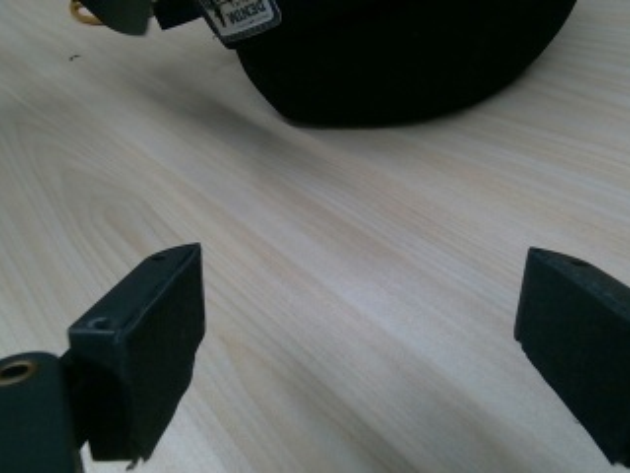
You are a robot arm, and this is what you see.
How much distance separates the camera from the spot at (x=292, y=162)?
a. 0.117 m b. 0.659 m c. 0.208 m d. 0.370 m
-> c
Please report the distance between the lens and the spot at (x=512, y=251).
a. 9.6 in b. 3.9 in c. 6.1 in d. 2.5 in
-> c
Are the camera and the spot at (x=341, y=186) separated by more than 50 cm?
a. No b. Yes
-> a
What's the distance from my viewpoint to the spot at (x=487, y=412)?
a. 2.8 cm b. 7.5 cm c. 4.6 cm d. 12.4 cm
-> d
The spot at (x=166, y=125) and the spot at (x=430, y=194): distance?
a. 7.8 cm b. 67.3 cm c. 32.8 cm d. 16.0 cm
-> d
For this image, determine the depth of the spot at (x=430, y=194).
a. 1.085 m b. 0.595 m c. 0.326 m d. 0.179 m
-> d
